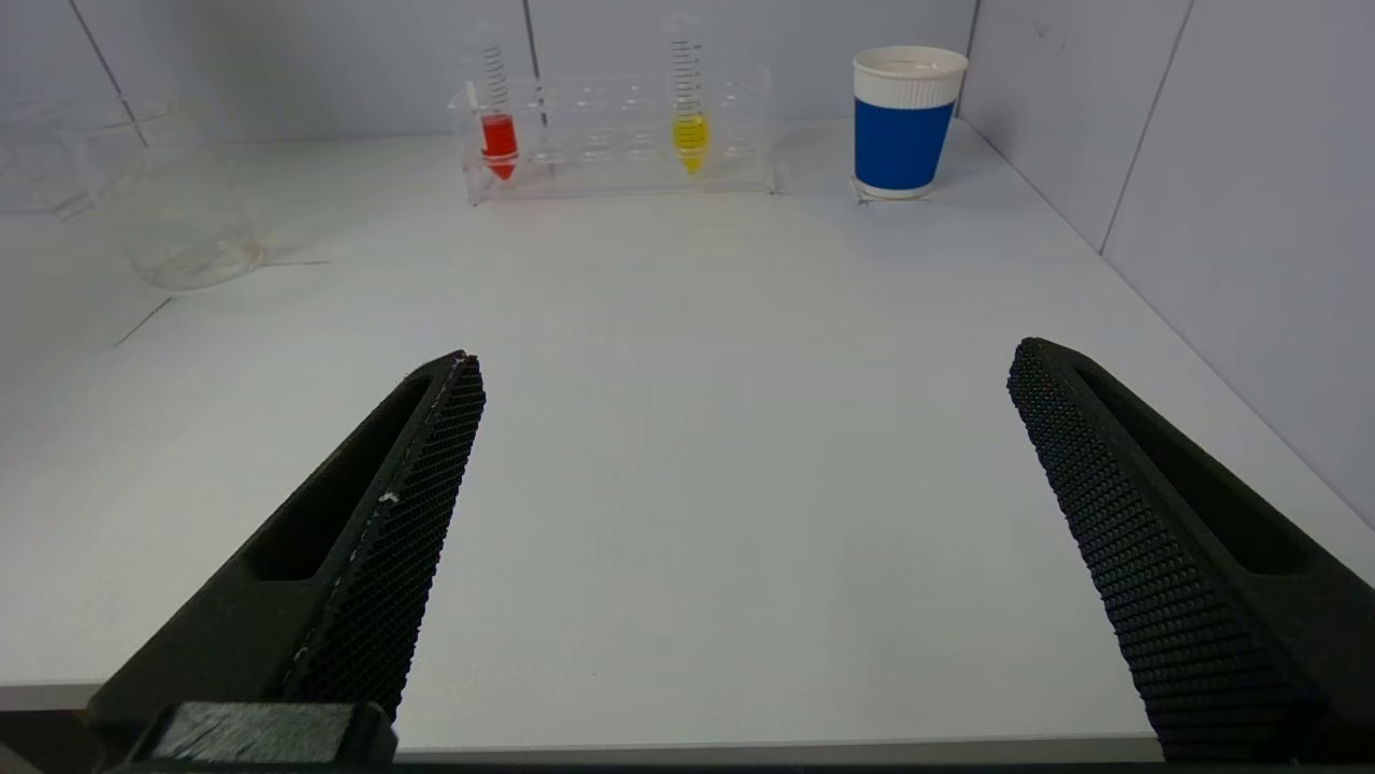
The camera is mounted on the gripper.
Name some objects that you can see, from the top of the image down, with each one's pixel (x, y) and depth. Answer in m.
blue white paper cup: [906, 97], 0.463 m
clear plastic box: [613, 134], 0.618 m
tube with yellow liquid: [691, 137], 0.517 m
tube with red liquid: [500, 148], 0.530 m
clear glass beaker: [161, 188], 0.418 m

